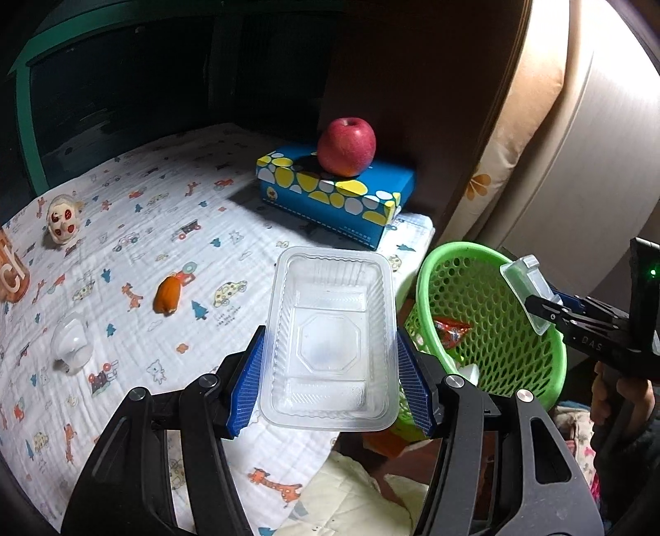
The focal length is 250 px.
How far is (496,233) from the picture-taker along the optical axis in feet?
2.204

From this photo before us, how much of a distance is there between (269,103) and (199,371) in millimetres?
717

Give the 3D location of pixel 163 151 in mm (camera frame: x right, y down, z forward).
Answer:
(-450, -309, 519)

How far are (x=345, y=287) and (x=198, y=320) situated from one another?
0.202 m

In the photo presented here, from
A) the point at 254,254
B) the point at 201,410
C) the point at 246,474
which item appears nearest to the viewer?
the point at 201,410

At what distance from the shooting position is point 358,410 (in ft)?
0.356

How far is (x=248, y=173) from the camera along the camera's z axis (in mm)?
486

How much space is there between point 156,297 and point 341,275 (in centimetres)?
24.4

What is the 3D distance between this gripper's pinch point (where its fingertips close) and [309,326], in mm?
12

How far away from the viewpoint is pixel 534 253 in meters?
0.547

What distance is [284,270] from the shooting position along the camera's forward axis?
138mm

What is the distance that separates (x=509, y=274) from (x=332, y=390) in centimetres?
22.2

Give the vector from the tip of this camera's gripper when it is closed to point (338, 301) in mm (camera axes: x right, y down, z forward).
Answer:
(4, -15, 10)

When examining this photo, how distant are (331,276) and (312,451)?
16.7 cm

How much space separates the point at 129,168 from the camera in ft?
1.502

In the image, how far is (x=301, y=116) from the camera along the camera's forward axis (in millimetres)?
602

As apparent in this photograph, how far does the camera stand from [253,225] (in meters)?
0.379

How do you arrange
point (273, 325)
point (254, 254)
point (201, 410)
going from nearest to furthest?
point (201, 410) → point (273, 325) → point (254, 254)

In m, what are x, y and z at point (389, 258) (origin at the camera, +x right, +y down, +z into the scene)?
(0.084, -0.012, 0.368)

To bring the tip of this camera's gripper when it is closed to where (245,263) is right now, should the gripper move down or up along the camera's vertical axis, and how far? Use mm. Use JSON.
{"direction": "up", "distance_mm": 39}

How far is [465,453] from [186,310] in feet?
0.990

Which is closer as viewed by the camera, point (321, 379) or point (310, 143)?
point (321, 379)

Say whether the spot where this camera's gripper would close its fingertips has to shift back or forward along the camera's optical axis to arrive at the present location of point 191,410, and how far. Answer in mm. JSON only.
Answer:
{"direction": "back", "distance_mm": 75}

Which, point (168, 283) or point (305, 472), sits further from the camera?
point (168, 283)

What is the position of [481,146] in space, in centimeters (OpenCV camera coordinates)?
(24.6, -19.9, 33.3)

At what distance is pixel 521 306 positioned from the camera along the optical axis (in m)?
0.338

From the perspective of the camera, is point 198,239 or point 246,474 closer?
point 246,474
